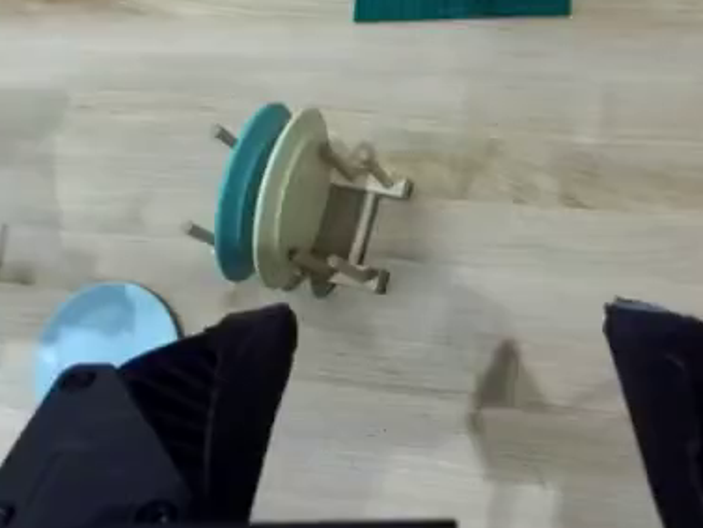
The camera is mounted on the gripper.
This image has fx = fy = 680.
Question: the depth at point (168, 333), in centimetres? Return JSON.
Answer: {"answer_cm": 51.3}

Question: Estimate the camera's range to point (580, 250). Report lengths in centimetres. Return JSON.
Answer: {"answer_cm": 43.8}

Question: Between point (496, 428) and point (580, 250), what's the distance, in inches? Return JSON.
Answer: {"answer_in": 5.1}

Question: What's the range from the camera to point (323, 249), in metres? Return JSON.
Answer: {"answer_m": 0.491}

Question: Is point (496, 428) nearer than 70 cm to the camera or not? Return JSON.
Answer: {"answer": true}

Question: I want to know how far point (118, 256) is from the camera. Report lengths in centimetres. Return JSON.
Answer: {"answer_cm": 54.6}

